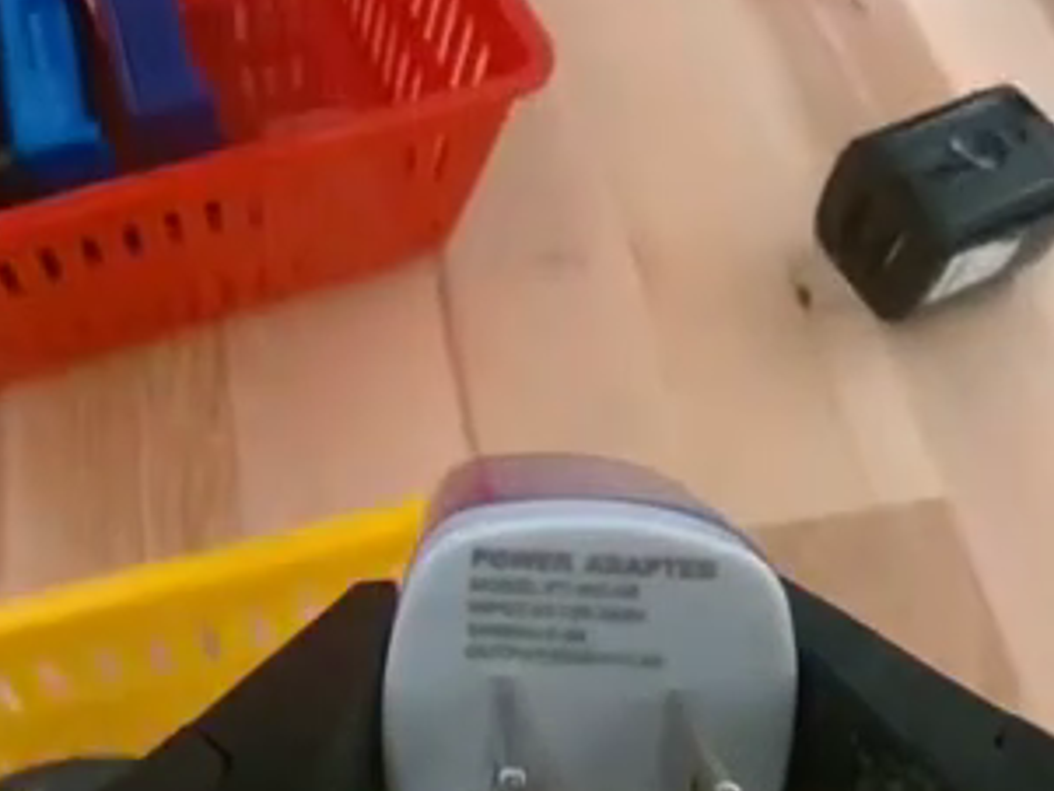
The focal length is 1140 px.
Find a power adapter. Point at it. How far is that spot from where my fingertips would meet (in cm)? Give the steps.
Where the fingertips would meet: at (571, 618), depth: about 11.0 cm
Power adapter: at (586, 680), depth: about 8.2 cm
Ahead = object depth - fingertip depth = 8.2 - 11.0 = -2.8 cm
Right of the fingertips: about -0.1 cm
Down from the fingertips: about 0.0 cm
Straight-line distance = sqrt(ahead^2 + right^2 + down^2) = sqrt((-2.8)^2 + (-0.1)^2 + 0.0^2) = 2.8 cm
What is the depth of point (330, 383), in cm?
22.6
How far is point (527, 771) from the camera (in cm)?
8.3
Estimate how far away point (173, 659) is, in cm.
15.7
